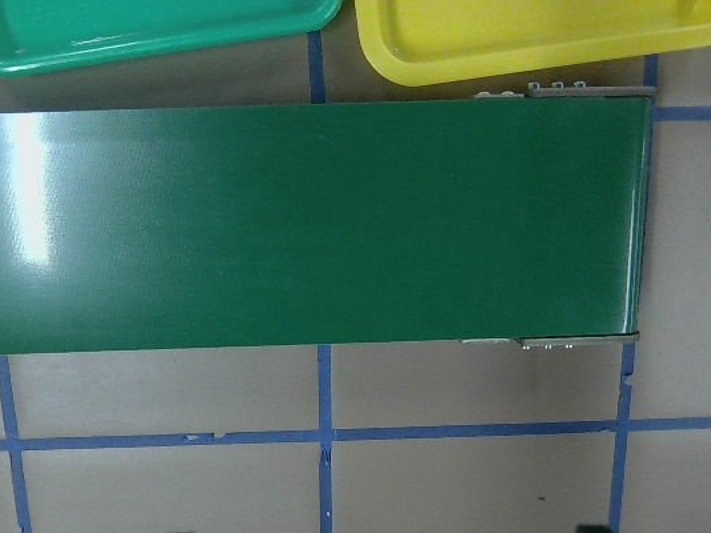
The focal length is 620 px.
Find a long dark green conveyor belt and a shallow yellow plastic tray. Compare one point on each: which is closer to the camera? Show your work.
Long dark green conveyor belt: at (474, 219), depth ≈ 39.0 cm
Shallow yellow plastic tray: at (418, 43), depth ≈ 42.9 cm
Compare the depths: 39.0 < 42.9
Closer to the camera: long dark green conveyor belt
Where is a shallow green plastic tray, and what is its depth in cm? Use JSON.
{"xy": [15, 36], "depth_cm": 42.1}
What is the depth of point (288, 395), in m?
0.484
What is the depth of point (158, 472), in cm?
49.7
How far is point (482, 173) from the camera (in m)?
0.384
